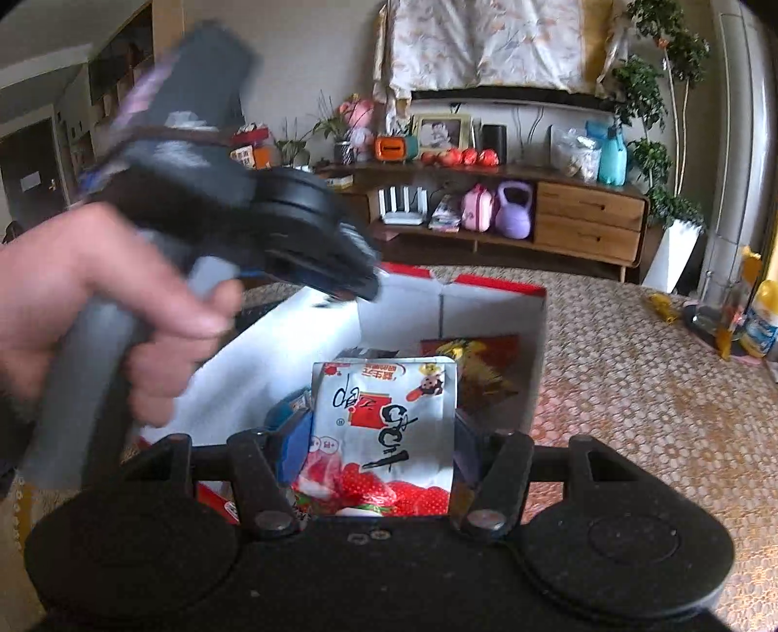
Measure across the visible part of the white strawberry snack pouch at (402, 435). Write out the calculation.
Physical size ≈ 4.8 cm
Opposite edges: (312, 432), (453, 438)
Size in pixels = √((453 − 312)² + (438 − 432)²) = 141 px
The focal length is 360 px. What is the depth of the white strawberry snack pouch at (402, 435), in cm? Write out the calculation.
Distance = focal length × physical size / size in pixels = 360 × 4.8 / 141 = 12.3 cm
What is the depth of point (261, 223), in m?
0.12
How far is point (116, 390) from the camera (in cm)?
10.4
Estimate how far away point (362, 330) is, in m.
0.41
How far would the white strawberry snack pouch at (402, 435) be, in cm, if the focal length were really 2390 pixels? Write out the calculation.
Distance = focal length × physical size / size in pixels = 2390 × 4.8 / 141 = 81.4 cm
